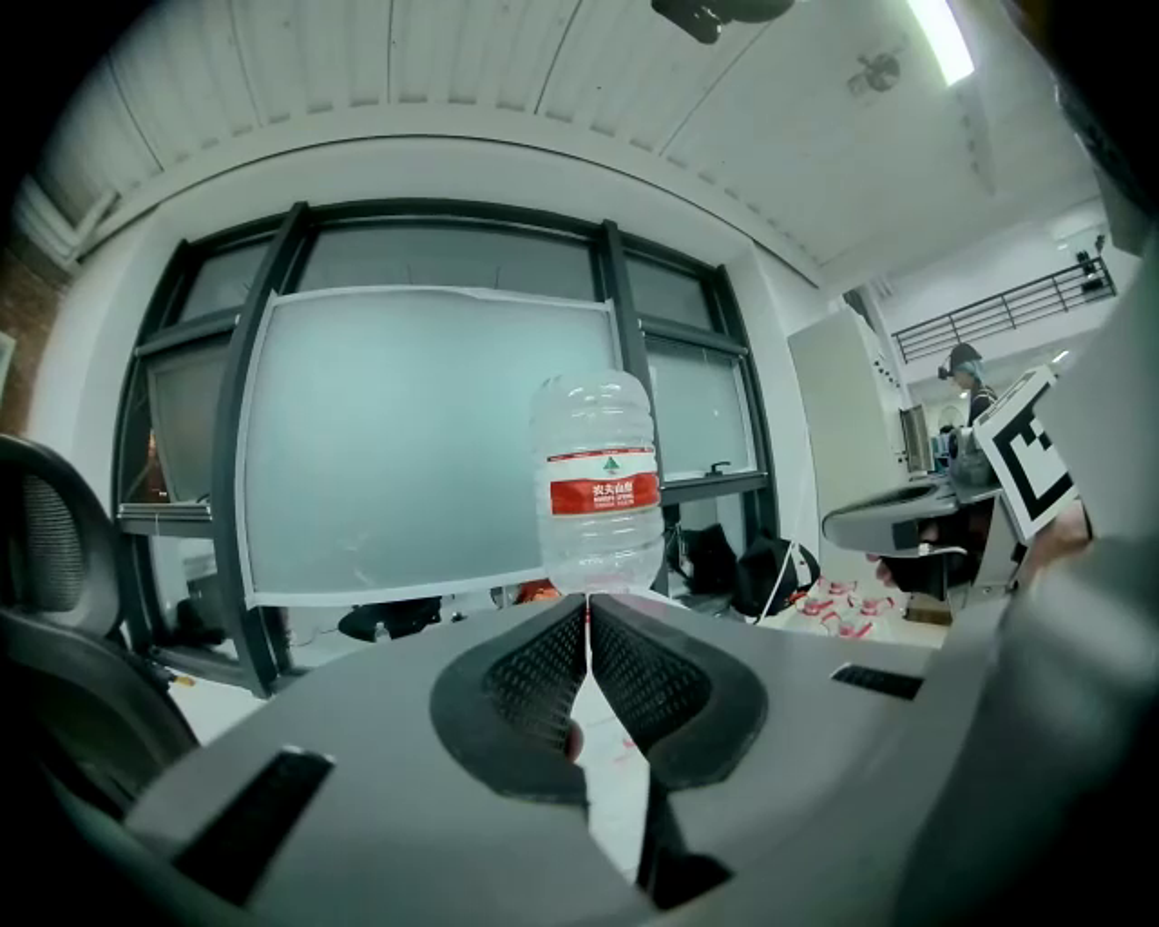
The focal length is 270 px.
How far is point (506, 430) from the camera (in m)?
0.995
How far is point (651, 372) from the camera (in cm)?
128.2
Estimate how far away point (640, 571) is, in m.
0.445
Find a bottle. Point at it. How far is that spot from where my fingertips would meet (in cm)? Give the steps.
Where the fingertips would meet: pixel (600, 587), depth ~ 11.0 cm
Bottle: pixel (593, 435), depth ~ 43.5 cm
Forward = object depth - fingertip depth = 43.5 - 11.0 = 32.5 cm
Right of the fingertips ~ 1.0 cm
Down from the fingertips ~ -9.6 cm
Total distance = sqrt(forward**2 + right**2 + down**2) = sqrt(32.5**2 + 1.0**2 + (-9.6)**2) = 33.9 cm
